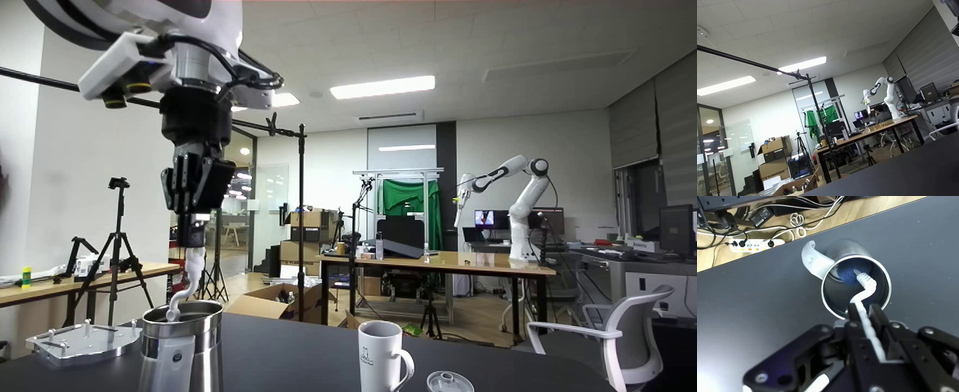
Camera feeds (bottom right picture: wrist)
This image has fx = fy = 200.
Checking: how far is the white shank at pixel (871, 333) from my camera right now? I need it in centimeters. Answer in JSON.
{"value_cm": 13.2}

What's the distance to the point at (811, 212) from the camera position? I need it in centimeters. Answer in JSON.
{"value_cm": 113.2}

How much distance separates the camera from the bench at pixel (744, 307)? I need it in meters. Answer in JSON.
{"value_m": 0.502}

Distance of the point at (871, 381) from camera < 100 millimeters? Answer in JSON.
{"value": true}

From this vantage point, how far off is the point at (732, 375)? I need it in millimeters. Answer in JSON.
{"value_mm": 564}

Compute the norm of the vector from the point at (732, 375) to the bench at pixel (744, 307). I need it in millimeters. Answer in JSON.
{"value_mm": 215}

